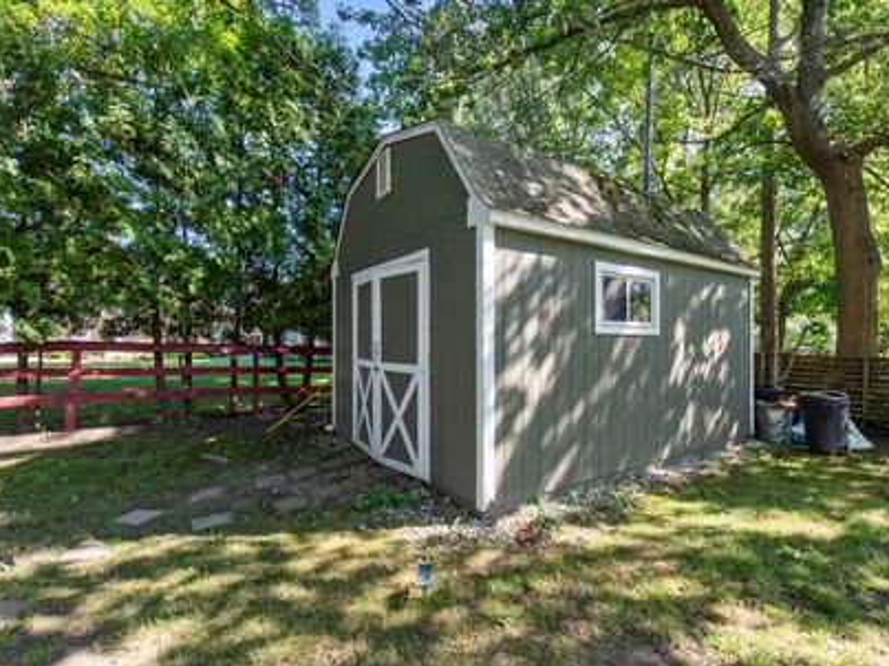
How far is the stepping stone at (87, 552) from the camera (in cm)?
332.8
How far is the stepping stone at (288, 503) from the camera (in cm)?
431.6
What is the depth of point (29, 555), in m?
3.254
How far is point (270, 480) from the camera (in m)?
4.965
